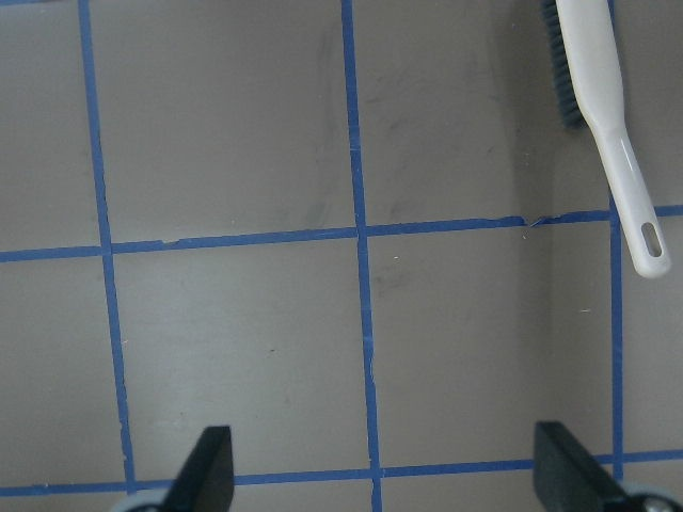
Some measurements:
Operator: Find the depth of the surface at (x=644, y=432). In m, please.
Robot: About 0.483 meters.
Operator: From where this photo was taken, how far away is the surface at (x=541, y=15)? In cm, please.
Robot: It's roughly 44.9 centimeters from the lens.
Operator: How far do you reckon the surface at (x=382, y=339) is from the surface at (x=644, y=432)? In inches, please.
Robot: Roughly 10.8 inches.
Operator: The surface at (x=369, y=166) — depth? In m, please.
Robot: It's roughly 0.465 meters from the lens.
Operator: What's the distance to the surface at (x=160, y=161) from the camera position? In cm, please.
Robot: Close to 46.8 centimeters.
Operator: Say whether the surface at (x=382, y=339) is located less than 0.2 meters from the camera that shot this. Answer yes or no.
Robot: no
